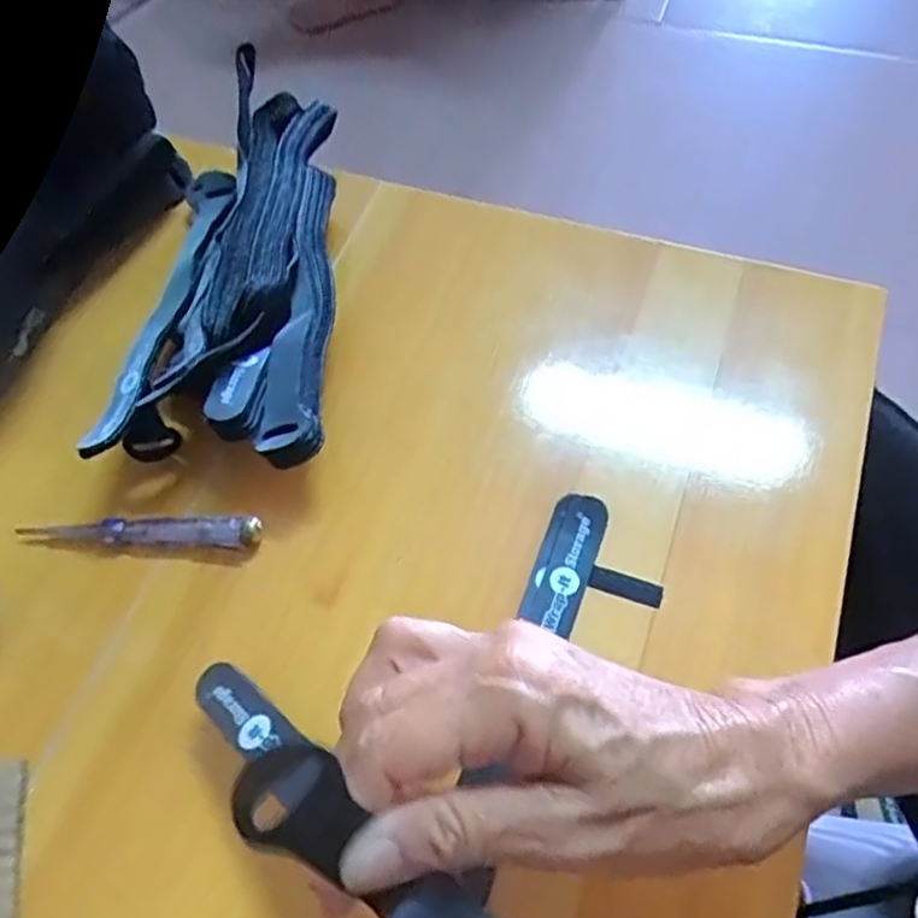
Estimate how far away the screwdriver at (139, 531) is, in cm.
36.6
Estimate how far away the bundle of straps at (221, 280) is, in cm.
42.5
